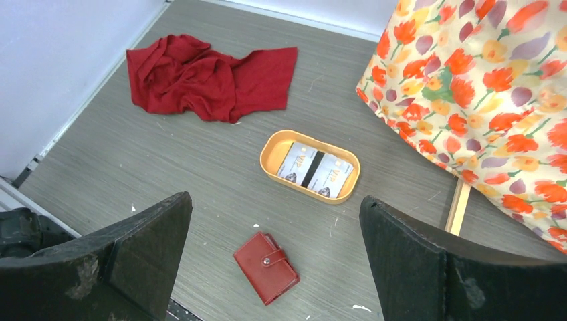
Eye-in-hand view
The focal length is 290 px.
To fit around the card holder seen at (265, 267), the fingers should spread 7.7 cm.
